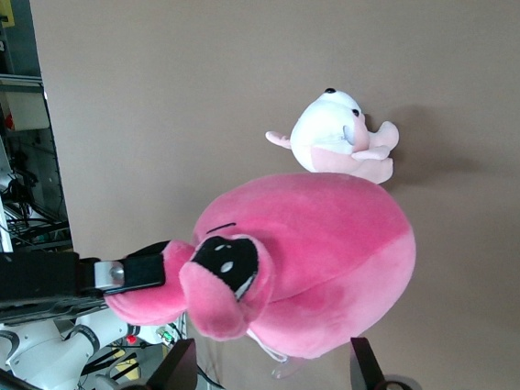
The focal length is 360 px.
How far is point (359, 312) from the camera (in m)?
0.214
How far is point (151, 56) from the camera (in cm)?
88.1
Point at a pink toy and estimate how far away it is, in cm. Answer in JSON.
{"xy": [303, 259], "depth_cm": 19.7}
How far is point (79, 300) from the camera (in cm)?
24.9
